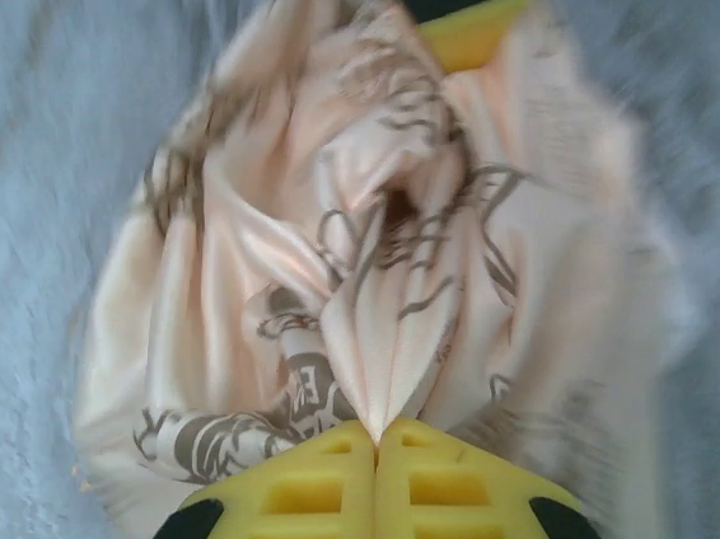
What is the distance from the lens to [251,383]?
14.3 centimetres

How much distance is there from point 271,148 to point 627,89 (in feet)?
0.86

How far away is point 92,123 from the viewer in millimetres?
237

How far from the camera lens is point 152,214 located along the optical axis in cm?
17.4

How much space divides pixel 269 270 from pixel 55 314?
0.12m

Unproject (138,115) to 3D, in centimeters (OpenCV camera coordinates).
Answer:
(-10.9, -7.6, 24.3)

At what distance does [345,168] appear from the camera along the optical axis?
0.473 feet

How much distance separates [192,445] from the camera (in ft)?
0.42

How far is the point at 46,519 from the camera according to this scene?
0.18 m

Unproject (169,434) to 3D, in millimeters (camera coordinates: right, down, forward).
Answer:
(-50, 44, 133)

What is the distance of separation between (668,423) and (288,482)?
242mm

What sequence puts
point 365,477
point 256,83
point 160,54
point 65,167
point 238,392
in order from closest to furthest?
point 365,477, point 238,392, point 256,83, point 65,167, point 160,54

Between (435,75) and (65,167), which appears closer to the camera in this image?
(435,75)

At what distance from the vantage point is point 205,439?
0.414 feet

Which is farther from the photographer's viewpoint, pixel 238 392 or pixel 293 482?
pixel 238 392

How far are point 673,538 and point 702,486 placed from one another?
0.03 metres

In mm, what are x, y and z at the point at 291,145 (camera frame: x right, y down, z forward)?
(-24, -45, 177)

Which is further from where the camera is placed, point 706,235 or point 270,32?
point 706,235

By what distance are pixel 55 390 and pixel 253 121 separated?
0.430 feet

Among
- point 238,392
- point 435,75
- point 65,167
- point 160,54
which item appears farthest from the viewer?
point 160,54

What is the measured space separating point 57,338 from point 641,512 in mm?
264

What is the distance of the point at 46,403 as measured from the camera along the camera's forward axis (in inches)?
7.66

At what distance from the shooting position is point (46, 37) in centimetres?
24.8
